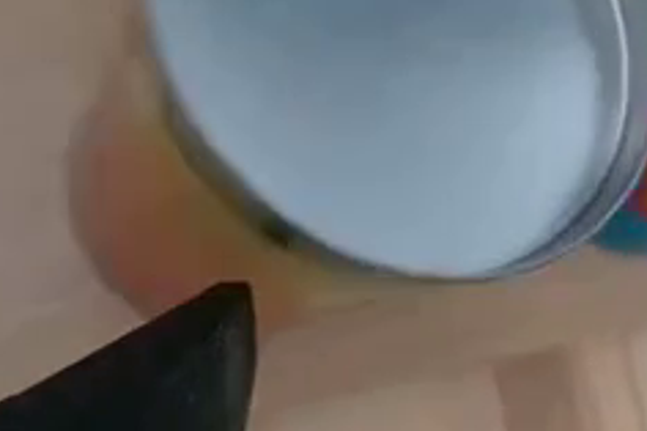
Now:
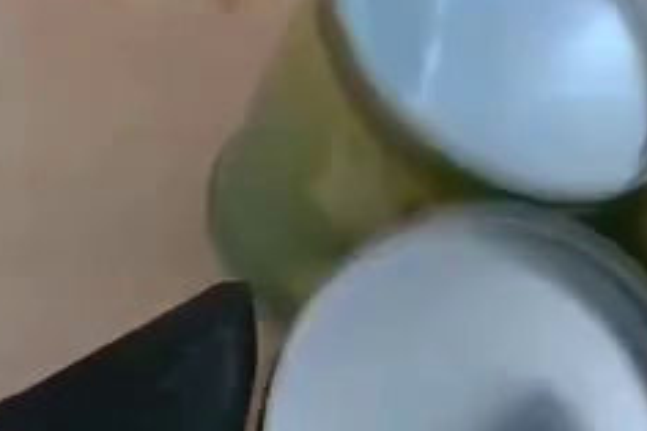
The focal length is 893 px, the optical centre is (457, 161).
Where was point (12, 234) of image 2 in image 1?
out of view
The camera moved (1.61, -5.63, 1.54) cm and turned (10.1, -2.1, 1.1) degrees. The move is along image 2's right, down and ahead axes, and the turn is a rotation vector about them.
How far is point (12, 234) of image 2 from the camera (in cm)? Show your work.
Same point in image 1: out of view, so can't triangulate
Depth ≈ 19.0 cm
